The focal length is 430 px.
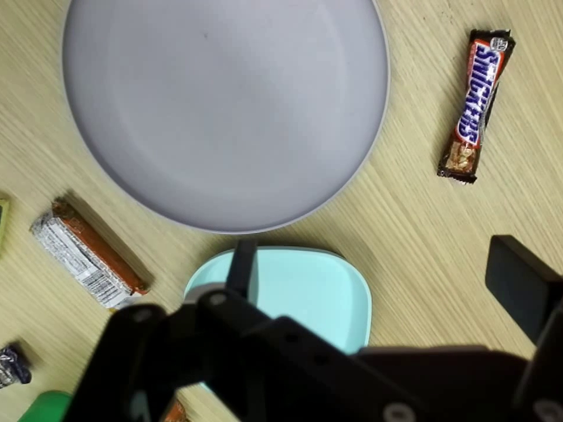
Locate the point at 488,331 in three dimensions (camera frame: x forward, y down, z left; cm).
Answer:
(47.8, 13.6, -23.4)

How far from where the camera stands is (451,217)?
1.380 ft

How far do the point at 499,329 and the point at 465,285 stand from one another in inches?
3.06

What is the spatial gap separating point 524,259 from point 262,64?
0.28 meters

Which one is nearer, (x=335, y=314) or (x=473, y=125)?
(x=473, y=125)

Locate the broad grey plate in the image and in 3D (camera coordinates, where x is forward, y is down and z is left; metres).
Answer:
(241, 118), at (0.373, -0.081, 0.034)

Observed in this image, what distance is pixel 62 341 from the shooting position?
0.47 m

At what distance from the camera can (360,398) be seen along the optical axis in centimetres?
7.2

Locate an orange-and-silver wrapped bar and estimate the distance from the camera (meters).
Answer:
(89, 255), 0.397 meters

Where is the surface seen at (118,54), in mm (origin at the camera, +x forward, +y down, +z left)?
(351, -127, 132)

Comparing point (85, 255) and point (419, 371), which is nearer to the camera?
point (419, 371)

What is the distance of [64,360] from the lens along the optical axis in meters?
0.48

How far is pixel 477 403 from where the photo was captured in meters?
0.08

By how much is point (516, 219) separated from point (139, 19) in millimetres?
392

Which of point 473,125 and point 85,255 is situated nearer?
point 473,125

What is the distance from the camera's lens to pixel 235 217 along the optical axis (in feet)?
1.33

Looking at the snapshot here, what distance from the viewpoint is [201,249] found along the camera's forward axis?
0.43 meters

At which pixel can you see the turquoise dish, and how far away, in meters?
(318, 293), 0.447 meters

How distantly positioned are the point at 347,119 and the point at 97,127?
0.707 ft

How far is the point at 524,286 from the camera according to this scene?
13.1cm
